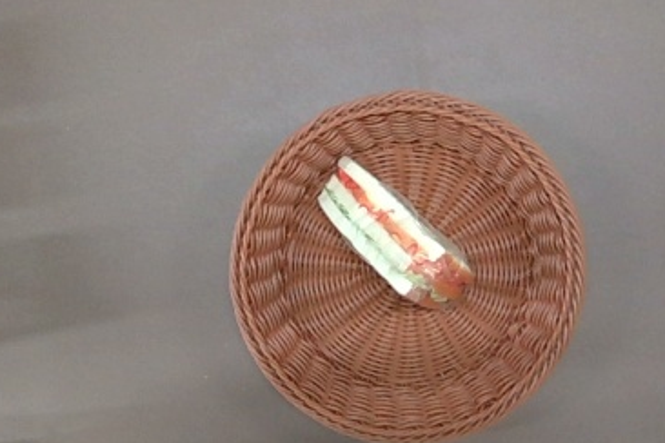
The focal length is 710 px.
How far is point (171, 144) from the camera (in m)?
0.63
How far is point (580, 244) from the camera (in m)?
0.57
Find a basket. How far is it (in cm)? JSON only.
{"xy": [293, 349], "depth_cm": 61.9}
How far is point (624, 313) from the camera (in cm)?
63.9
